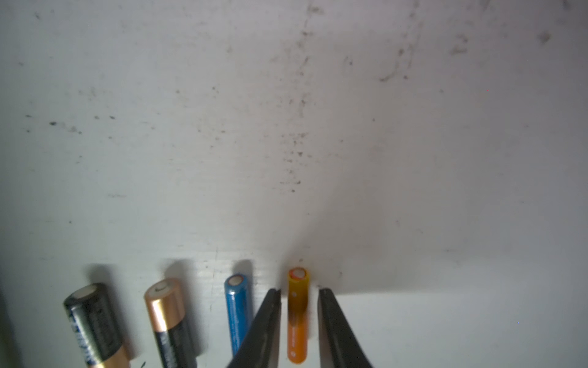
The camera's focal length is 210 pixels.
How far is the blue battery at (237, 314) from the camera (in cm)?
9.1
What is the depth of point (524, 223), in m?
0.091
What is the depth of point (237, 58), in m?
0.079
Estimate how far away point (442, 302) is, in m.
0.101
